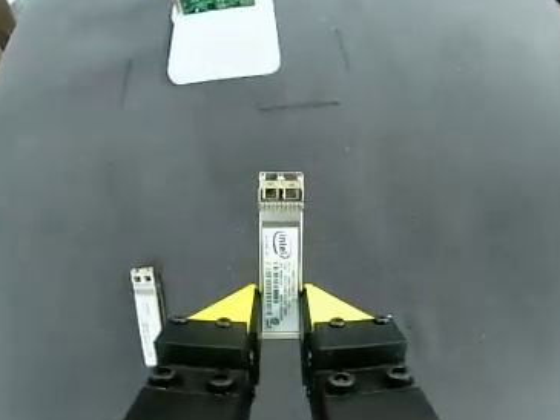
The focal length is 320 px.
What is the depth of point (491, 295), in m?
0.158
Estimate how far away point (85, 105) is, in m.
0.213
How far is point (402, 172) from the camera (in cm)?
19.0
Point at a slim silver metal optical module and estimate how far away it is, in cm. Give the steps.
Pixel: (280, 189)
Opposite edges: (260, 255), (301, 255)
Apparent size = 301 − 260 = 41 px
Physical size ≈ 1.4 cm
Distance from the camera = focal length × physical size / apparent size = 320 × 1.4 / 41 = 10.9 cm
